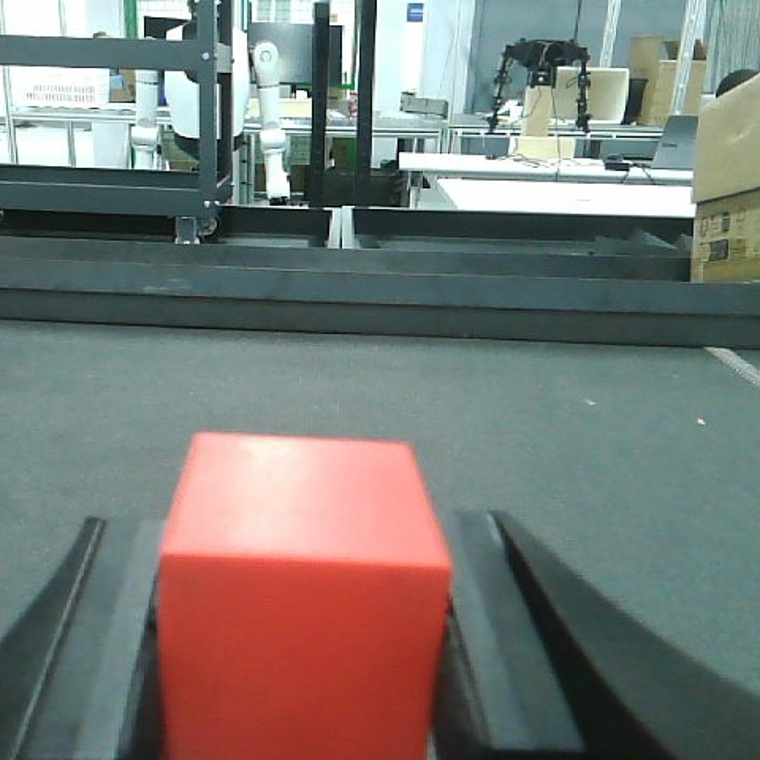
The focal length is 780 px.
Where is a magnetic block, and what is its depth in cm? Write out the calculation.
Location: (303, 596)
Opposite edges: (157, 596), (448, 596)
Size in pixels = 448 - 157 = 291 px
Actual size ~ 3.4 cm
Distance from the camera = focal length * actual size / size in pixels = 780 * 3.4 / 291 = 9.1 cm
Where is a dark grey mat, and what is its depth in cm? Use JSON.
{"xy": [19, 429], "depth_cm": 69.1}
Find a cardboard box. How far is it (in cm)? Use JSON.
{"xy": [743, 176], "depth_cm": 95.0}
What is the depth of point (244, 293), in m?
0.934
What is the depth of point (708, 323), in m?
0.901
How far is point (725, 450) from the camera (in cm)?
67.3
